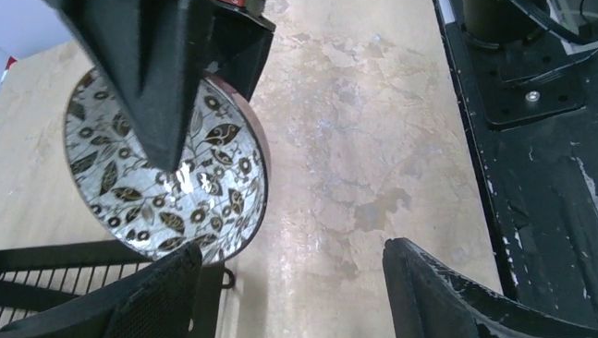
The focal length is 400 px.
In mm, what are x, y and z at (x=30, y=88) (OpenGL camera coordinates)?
(-430, 129, -661)

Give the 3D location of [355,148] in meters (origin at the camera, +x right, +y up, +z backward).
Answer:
(0.051, 0.018, -0.352)

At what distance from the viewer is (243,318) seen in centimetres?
31.6

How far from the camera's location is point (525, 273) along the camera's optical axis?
0.813ft

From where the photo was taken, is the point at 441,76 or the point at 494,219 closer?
the point at 494,219

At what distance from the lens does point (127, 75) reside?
7.04 inches

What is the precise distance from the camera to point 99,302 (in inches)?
3.57

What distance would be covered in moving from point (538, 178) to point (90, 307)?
285 mm

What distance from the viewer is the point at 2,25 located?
70.0cm

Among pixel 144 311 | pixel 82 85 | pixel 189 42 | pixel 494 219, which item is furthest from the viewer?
pixel 494 219

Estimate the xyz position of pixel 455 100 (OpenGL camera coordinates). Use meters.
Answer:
(0.135, 0.059, -0.336)

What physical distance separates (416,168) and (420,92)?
78mm

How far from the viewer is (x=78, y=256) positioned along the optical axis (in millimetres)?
355

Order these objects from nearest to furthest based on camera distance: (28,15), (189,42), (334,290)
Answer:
(189,42), (334,290), (28,15)

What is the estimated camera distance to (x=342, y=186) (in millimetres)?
339

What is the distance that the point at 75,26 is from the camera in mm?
172

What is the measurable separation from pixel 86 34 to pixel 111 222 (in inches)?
4.11

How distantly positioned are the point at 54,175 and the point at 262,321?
1.197ft

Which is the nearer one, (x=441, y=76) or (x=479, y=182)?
(x=479, y=182)

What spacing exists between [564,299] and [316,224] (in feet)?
0.596

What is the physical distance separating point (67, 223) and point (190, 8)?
0.398 metres

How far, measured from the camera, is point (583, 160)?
10.34 inches

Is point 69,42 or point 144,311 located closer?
point 144,311
